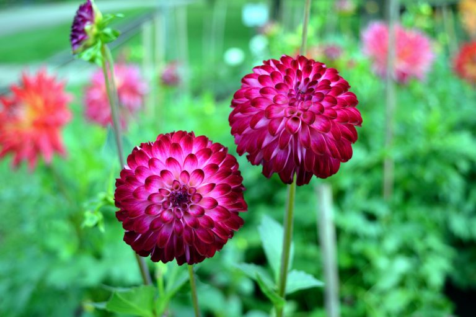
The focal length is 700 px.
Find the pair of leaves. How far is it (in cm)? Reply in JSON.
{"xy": [274, 262], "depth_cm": 60.8}
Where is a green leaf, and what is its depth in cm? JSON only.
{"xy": [273, 243], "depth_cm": 60.3}
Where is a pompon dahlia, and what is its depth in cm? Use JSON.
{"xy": [180, 198], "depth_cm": 48.4}
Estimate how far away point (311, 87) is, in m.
0.50
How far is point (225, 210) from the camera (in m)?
0.48
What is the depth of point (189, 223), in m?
0.48
